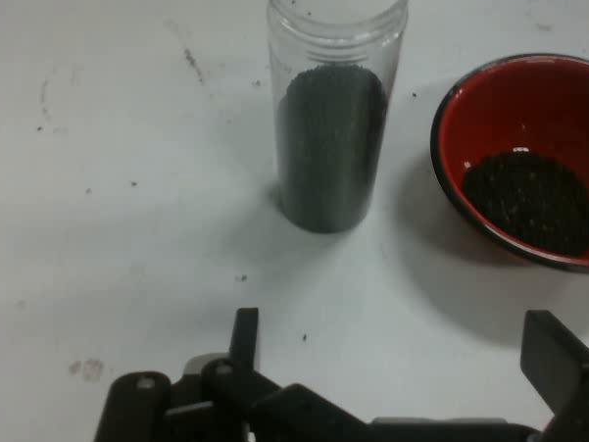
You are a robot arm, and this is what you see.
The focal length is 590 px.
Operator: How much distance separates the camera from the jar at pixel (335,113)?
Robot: Depth: 288 mm.
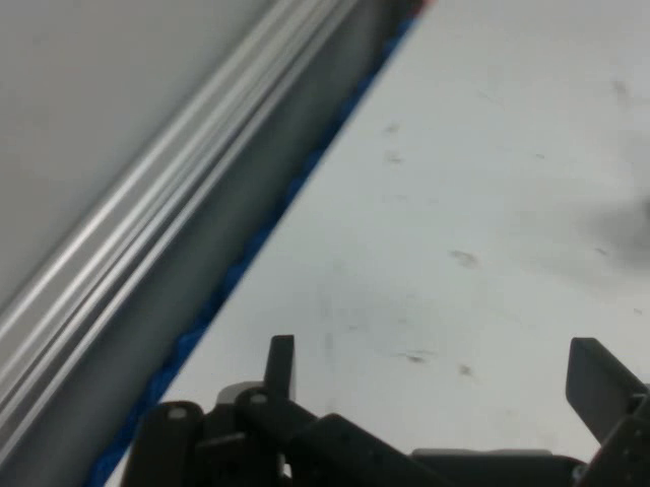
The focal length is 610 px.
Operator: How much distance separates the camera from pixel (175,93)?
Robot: Depth: 532 mm.
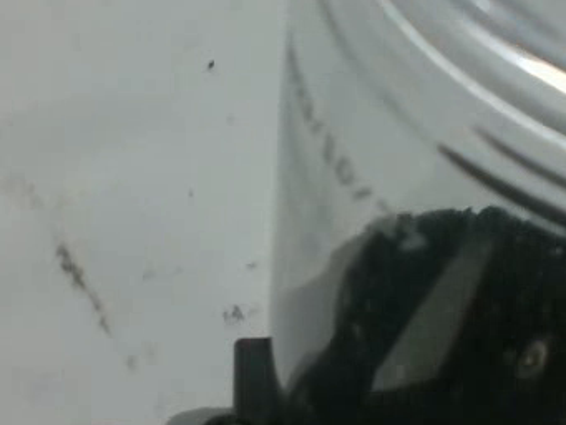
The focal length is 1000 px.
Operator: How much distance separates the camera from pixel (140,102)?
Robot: Depth: 379 mm.
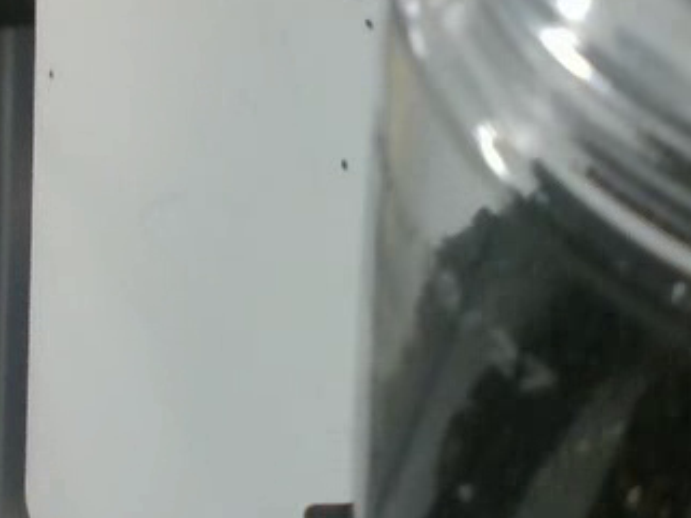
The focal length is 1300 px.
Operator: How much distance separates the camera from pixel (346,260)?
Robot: Depth: 412 mm.
